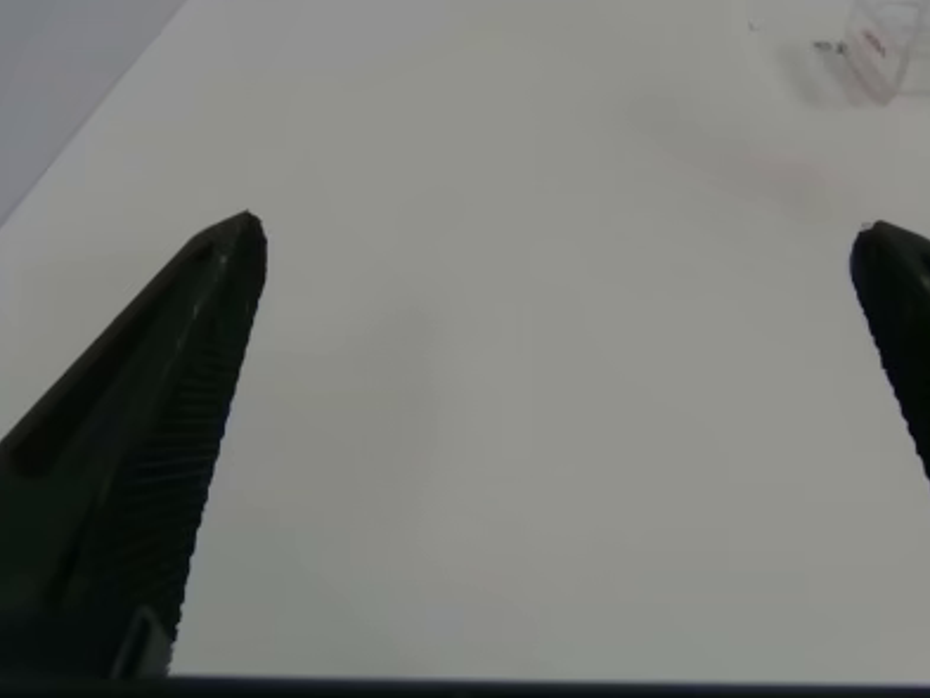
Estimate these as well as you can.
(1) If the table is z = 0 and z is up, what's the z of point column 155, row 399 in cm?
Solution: ~16.9 cm.
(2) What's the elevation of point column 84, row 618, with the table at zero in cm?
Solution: ~16.6 cm.
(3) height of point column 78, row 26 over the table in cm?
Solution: ~4.7 cm.
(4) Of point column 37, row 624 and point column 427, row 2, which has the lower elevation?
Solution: Point column 427, row 2.
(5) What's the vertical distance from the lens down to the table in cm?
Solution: ~23.4 cm.
